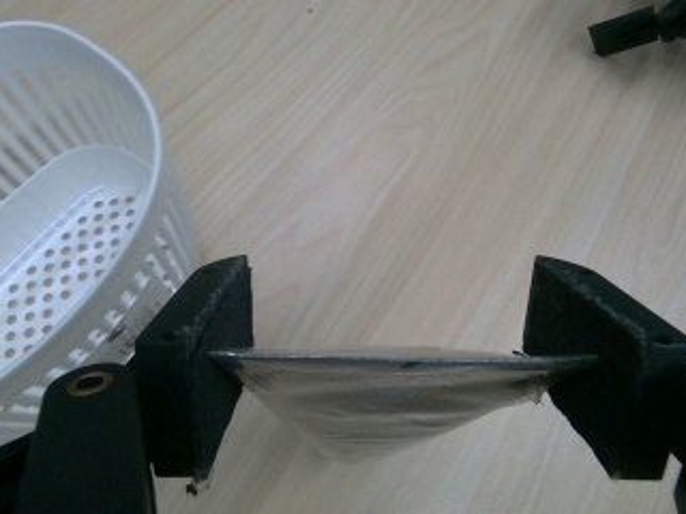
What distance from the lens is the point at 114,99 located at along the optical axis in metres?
0.20

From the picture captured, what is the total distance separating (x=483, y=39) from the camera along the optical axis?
340mm

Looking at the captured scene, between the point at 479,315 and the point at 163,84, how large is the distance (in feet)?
0.80

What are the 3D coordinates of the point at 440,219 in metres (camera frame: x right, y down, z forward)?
(0.058, -0.022, 0.277)

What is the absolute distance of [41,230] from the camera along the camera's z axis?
24.8cm

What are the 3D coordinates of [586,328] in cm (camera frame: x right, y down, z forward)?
(4.3, 1.3, 8.1)

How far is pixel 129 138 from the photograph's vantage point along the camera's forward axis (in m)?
0.22

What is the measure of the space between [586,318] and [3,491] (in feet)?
0.30

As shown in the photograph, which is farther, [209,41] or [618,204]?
[209,41]

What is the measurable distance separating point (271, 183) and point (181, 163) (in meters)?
0.06

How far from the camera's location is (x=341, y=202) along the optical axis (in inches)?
10.90

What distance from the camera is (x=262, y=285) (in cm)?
25.3

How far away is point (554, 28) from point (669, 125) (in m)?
0.11

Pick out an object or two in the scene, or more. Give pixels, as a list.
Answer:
- thin grey disc [382,390]

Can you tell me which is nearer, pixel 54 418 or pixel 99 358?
pixel 54 418

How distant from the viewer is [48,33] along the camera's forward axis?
0.18 metres

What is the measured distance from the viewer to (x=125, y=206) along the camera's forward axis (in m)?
0.26

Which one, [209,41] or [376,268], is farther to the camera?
[209,41]
